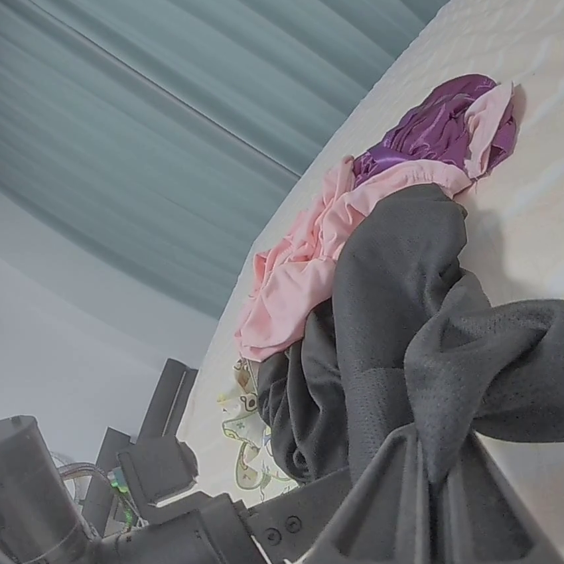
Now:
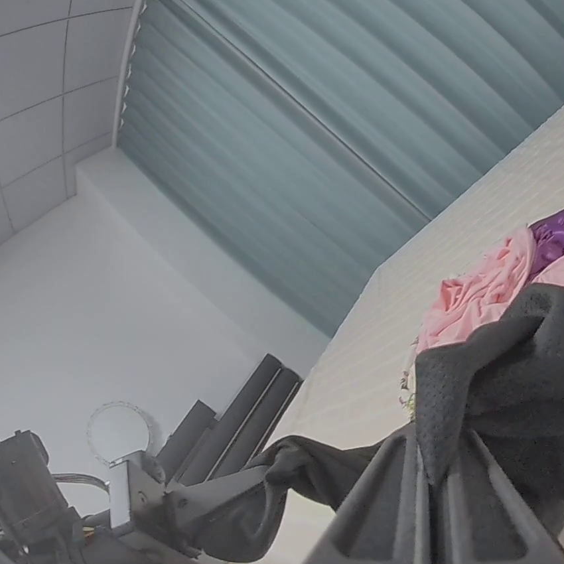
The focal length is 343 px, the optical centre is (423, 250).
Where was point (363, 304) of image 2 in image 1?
[239, 286]
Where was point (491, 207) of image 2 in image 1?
[346, 150]
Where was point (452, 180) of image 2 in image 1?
[319, 130]
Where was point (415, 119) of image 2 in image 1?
[268, 68]
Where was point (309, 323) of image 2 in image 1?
[199, 312]
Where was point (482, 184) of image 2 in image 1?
[343, 128]
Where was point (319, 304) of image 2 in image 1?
[204, 290]
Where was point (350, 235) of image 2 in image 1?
[222, 212]
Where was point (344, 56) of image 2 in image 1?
[179, 9]
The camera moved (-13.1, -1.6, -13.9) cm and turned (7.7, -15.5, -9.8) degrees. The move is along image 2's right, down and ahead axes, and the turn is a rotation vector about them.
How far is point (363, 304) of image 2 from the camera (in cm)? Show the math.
Match in image 1: (239, 286)
Lens distortion: too large to triangulate
Depth by eye: about 152.7 cm
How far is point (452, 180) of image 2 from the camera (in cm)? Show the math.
Match in image 1: (319, 130)
Lens distortion: too large to triangulate
Depth by eye: about 188.3 cm
